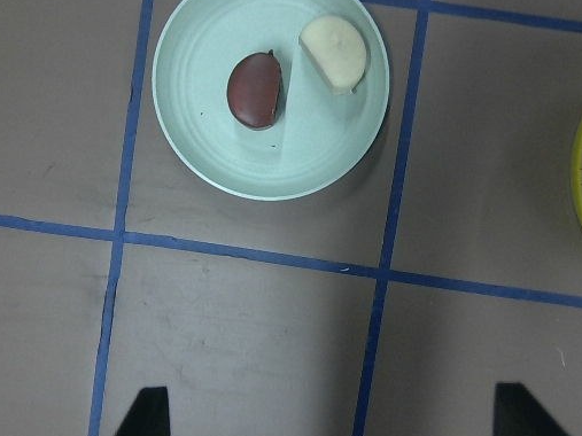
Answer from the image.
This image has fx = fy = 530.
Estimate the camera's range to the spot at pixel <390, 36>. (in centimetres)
46 centimetres
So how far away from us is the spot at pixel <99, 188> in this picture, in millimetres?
478 millimetres
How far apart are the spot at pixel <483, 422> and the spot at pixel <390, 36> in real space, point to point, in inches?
14 inches
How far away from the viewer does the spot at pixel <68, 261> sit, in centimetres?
48 centimetres
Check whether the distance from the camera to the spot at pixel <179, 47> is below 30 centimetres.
no
